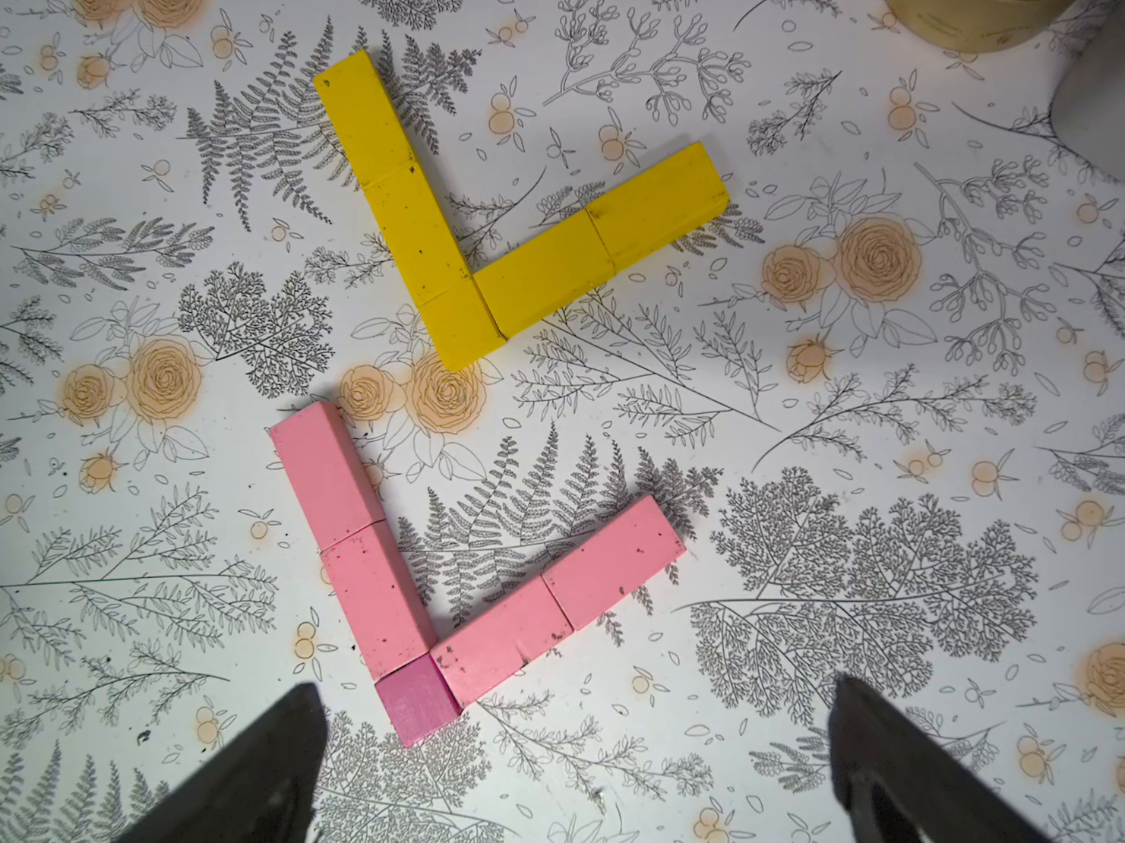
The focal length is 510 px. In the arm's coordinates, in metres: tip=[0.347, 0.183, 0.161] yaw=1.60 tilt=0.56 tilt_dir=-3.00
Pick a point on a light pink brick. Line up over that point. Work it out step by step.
Light pink brick: pixel (309, 438)
Going straight down, the gripper lands at: (597, 569)
Offset right in the picture: about -0.137 m
Offset up in the picture: about 0.055 m
Picture right, in the arm's axes = (cos(yaw), sin(yaw)) = (cos(1.60), sin(1.60)) = (-0.029, 1.000)
Picture up, in the arm's axes = (-sin(yaw), cos(yaw)) = (-1.000, -0.029)
Move = offset right * picture right + offset up * picture up = -0.137 * (-0.029, 1.000) + 0.055 * (-1.000, -0.029) = (-0.051, -0.139) m
New position = tip + move = (0.347, 0.183) + (-0.051, -0.139) = (0.296, 0.044) m
Length of the move = sqrt((-0.051)^2 + (-0.139)^2) = 0.148 m
Lined up before the move (within 0.02 m)? 0.148 >= 0.02, so no
